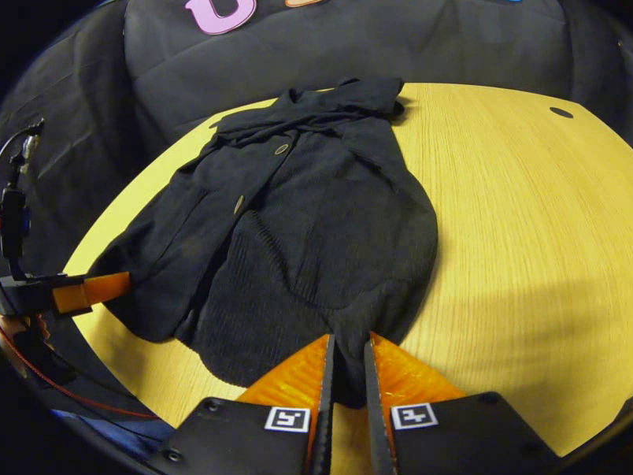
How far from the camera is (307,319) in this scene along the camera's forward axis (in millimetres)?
154

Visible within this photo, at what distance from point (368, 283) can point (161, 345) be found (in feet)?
0.595

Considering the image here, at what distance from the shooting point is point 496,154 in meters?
0.222

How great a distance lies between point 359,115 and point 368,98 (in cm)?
4.1

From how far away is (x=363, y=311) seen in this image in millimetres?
139

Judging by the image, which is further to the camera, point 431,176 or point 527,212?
point 431,176

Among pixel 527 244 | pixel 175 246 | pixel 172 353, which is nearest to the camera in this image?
pixel 527 244

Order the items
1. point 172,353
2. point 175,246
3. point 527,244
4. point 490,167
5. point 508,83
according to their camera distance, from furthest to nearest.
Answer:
point 508,83
point 175,246
point 490,167
point 172,353
point 527,244

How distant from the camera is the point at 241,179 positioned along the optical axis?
30.3cm

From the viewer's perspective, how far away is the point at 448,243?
16.5cm

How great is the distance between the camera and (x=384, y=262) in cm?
16.7

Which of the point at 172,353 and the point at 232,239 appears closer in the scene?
the point at 172,353

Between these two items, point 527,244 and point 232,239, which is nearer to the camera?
point 527,244

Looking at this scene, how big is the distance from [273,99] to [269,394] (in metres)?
0.838

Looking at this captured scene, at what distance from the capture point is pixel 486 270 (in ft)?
0.459

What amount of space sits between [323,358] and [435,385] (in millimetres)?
54

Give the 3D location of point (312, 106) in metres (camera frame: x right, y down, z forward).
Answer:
(-0.011, -0.237, 0.368)

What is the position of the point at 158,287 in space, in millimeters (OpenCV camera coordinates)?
(-152, 51, 210)

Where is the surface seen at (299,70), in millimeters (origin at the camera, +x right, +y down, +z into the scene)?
(-63, -567, 627)

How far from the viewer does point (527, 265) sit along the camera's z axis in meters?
0.130

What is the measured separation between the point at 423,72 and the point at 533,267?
0.662 m

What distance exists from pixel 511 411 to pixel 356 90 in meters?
0.460

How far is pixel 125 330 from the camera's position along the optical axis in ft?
0.639
